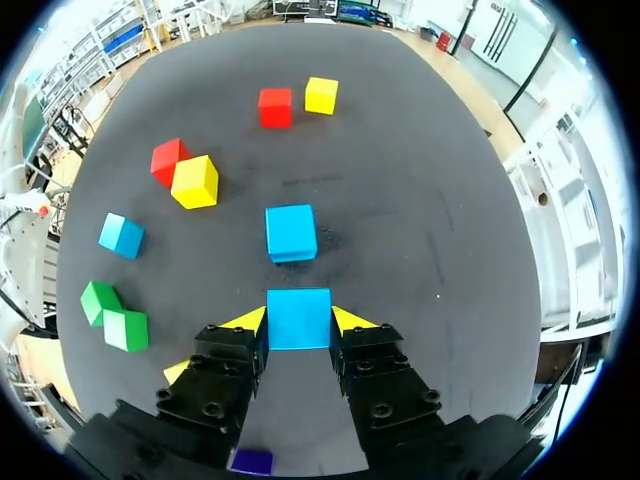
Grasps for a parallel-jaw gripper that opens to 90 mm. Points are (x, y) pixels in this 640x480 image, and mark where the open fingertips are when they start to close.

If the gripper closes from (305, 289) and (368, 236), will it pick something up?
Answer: No

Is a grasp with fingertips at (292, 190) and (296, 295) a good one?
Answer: Yes

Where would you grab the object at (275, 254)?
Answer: [[255, 241], [327, 236]]

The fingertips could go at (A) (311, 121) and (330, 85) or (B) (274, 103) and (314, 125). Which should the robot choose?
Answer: A

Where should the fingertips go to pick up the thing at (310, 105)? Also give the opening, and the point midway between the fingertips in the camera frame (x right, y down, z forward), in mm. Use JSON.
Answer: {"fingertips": [[297, 97], [344, 105]], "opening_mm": 53, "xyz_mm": [16, -145, 200]}

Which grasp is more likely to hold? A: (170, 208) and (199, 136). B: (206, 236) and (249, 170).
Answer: A

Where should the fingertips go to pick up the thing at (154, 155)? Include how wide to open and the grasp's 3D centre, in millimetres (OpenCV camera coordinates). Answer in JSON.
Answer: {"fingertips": [[163, 195], [199, 152]], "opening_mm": 53, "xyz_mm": [-115, -55, 166]}

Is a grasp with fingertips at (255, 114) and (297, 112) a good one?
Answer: Yes

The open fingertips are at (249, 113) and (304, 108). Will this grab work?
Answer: Yes

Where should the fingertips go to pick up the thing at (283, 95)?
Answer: [[251, 114], [301, 112]]

